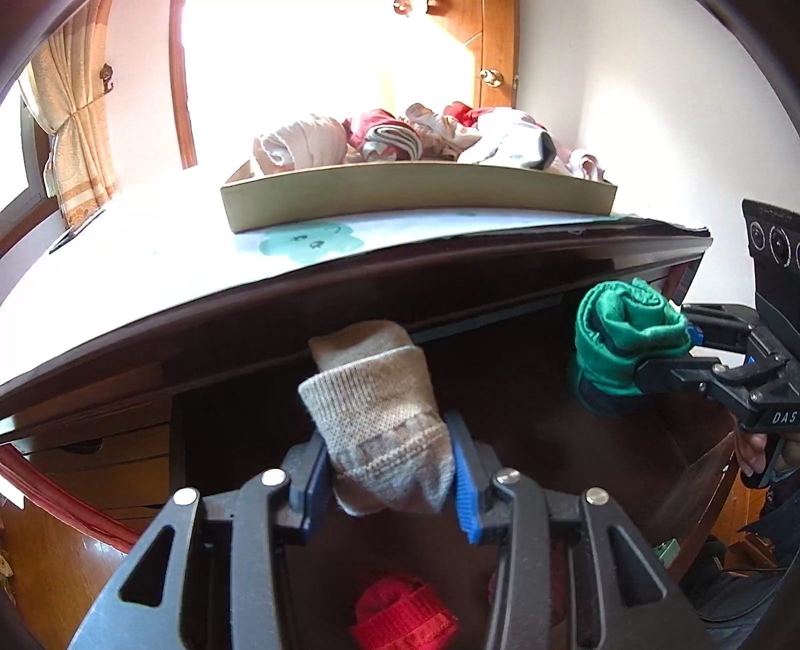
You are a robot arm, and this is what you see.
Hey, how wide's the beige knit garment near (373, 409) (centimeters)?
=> 3.8 cm
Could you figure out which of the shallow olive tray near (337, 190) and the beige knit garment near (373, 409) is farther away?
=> the shallow olive tray
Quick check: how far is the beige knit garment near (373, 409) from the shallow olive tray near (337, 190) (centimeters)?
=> 11.5 cm
